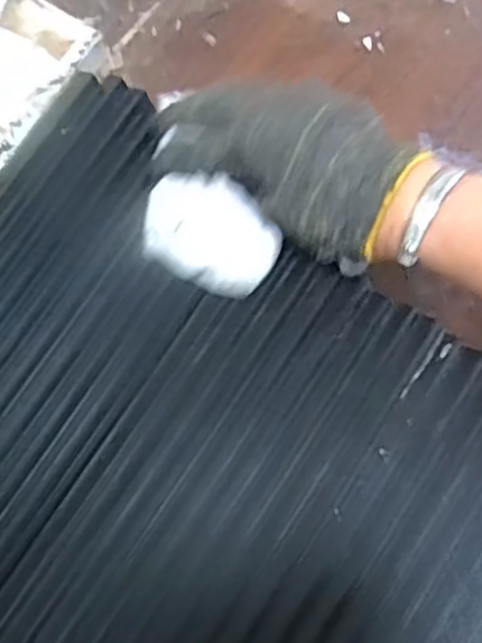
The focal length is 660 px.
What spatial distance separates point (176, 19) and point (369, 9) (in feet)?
0.47

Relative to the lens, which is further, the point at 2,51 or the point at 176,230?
the point at 2,51

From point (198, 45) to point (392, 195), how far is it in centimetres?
23.6

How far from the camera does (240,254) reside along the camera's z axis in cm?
41.2

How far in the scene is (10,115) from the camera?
46.7 cm

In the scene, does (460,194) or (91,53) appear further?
(91,53)

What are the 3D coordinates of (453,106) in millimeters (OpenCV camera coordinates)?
(152, -148, 526)

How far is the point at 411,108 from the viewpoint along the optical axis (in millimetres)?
524

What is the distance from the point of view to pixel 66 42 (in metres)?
0.49

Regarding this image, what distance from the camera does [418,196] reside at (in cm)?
37.1

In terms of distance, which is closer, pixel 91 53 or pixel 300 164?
pixel 300 164

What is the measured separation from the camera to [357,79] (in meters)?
0.53

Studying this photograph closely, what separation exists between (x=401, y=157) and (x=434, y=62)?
0.19 m

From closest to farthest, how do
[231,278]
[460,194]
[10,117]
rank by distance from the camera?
[460,194]
[231,278]
[10,117]

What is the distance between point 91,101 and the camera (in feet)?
1.56

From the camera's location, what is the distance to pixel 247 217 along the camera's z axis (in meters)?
0.41

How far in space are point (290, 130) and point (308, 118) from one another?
11mm

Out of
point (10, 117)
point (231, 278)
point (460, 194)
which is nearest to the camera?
point (460, 194)

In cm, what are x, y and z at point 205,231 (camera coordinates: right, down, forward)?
(-2.2, -4.9, 41.5)

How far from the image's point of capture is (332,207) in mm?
389

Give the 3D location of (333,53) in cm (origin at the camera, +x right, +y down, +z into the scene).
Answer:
(6.6, -18.7, 53.7)

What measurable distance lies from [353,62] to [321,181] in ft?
0.62

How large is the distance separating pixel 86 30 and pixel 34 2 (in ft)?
0.13
